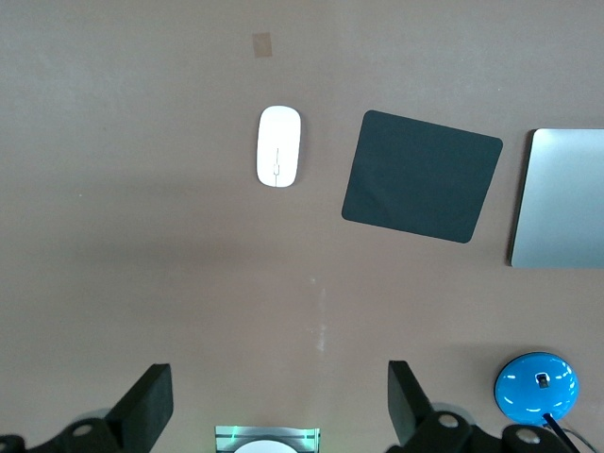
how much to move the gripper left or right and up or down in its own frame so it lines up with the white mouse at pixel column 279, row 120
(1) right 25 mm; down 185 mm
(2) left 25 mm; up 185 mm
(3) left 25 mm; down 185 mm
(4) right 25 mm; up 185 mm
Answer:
(2)
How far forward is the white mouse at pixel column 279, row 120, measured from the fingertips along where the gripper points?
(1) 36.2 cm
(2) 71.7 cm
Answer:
(1)
